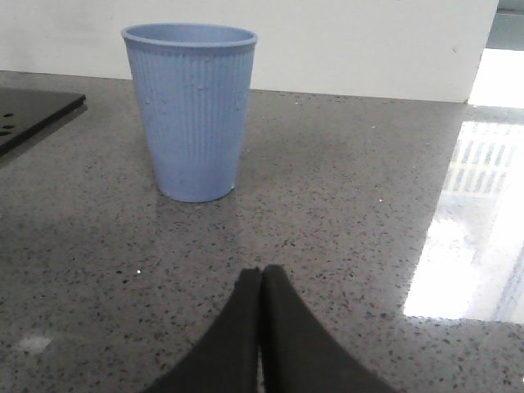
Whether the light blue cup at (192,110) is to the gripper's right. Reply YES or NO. NO
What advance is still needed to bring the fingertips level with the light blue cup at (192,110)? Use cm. 14
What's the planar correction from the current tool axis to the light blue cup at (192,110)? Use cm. left by 4 and up by 3
